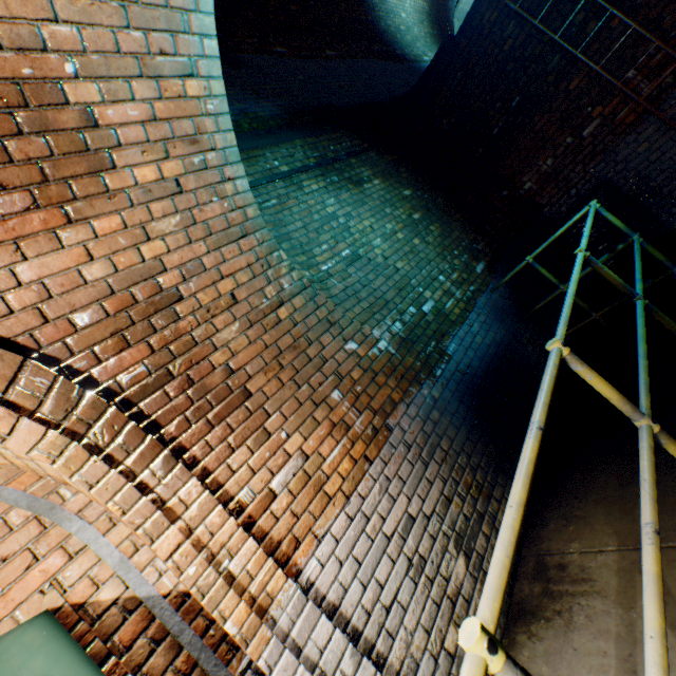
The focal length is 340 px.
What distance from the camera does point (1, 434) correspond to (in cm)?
135

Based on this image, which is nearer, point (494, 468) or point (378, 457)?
point (378, 457)

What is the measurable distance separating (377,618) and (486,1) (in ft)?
22.5

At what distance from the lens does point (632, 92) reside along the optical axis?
4.21 m

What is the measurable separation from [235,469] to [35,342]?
117 cm

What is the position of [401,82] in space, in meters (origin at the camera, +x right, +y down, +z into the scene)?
(1.49, -5.95, 7.89)

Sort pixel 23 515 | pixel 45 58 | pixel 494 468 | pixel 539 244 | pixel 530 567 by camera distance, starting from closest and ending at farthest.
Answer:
pixel 45 58, pixel 23 515, pixel 530 567, pixel 494 468, pixel 539 244

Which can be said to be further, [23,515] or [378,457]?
[378,457]

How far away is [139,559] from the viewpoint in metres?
1.73

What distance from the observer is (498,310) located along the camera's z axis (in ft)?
13.8

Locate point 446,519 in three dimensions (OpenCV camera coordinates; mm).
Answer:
(776, 1299, 2424)

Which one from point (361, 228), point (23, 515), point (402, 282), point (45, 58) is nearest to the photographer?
point (45, 58)

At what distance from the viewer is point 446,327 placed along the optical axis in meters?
3.62

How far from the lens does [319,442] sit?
7.59 feet

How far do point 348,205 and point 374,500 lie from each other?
3300mm

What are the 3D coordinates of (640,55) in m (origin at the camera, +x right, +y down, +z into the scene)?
(3.60, -3.36, 4.02)

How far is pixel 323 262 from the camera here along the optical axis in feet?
11.1

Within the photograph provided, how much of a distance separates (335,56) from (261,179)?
5199 millimetres

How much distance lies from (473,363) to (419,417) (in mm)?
1054

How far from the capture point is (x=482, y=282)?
14.5ft

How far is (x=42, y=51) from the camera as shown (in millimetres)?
1402

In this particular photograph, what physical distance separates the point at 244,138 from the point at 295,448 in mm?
3645

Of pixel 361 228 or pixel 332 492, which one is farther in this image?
pixel 361 228
